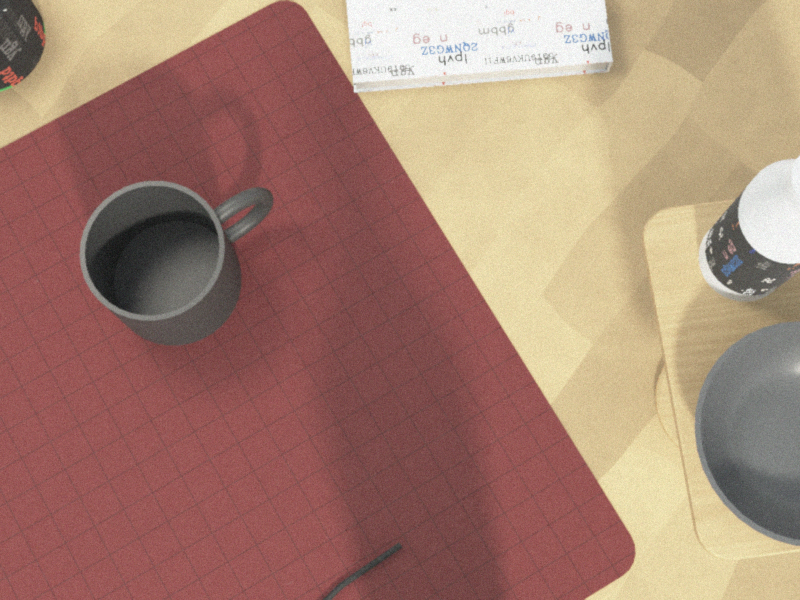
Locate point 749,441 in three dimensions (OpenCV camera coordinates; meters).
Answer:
(0.180, 0.073, 0.630)

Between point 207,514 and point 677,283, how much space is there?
0.315 m

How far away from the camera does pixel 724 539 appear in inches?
24.53

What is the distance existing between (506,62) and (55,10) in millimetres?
305

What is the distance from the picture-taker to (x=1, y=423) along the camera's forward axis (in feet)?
2.494

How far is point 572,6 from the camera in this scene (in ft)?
2.636

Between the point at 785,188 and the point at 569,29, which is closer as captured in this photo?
the point at 785,188

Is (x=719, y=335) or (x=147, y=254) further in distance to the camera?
(x=147, y=254)

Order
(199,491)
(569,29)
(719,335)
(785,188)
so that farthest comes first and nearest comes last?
(569,29), (199,491), (719,335), (785,188)

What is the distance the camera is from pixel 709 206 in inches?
26.09

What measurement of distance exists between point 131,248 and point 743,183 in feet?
1.302

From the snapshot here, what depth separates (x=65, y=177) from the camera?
0.796 m

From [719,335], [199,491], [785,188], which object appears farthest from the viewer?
[199,491]

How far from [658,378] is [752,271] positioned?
0.581 ft

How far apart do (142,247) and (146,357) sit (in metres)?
0.071

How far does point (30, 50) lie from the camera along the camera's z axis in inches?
31.15

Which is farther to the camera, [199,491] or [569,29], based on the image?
[569,29]

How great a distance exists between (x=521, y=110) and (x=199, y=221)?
22.2 cm

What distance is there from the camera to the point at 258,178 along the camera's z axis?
79.5 cm

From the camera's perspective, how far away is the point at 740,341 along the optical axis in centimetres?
61.6

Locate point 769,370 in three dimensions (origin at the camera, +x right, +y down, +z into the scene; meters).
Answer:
(0.192, 0.037, 0.635)

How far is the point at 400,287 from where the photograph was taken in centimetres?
77.9

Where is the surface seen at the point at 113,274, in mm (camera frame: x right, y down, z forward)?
(-181, -16, 775)
